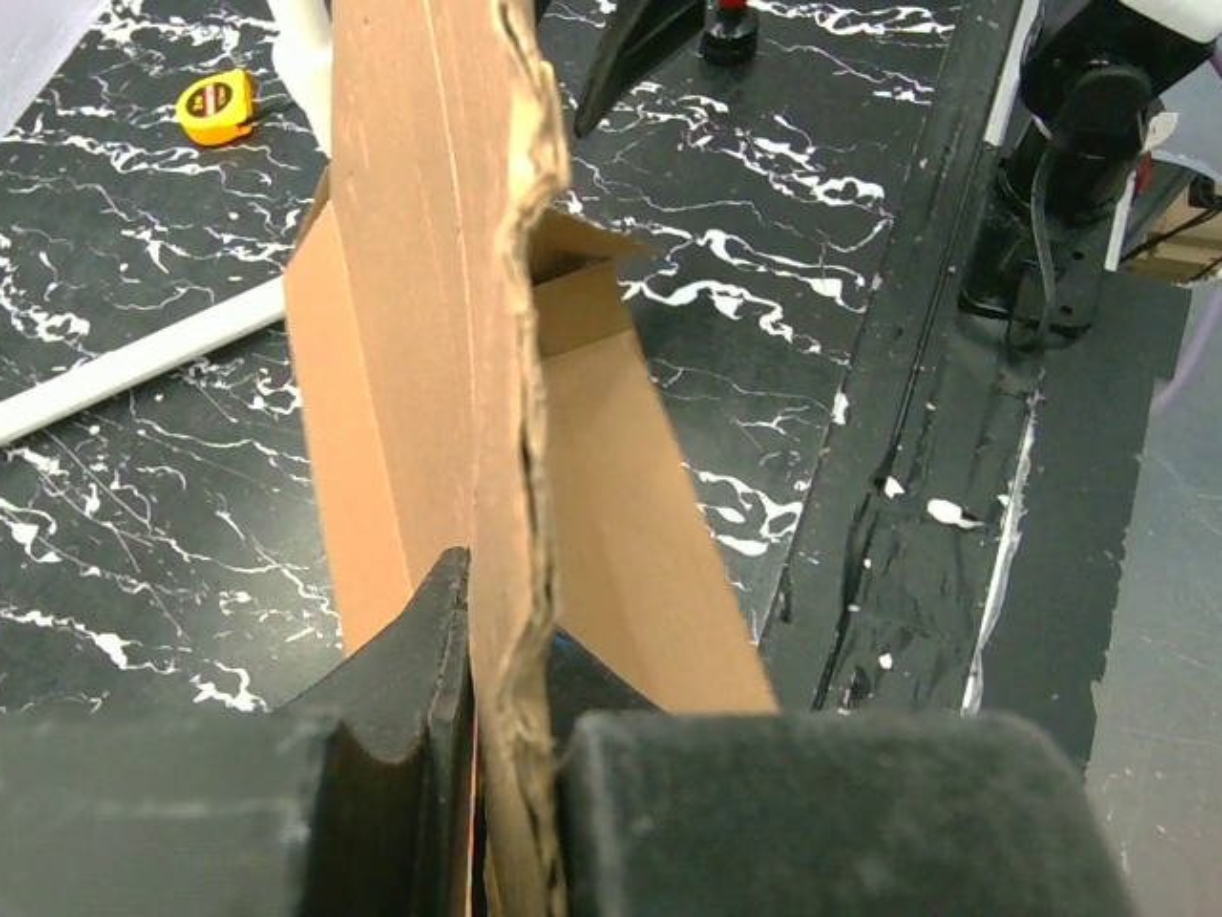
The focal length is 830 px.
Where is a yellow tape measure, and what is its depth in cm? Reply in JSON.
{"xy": [220, 100], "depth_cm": 64.8}
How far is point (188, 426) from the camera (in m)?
0.548
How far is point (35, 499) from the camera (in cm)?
54.4
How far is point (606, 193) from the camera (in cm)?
56.9
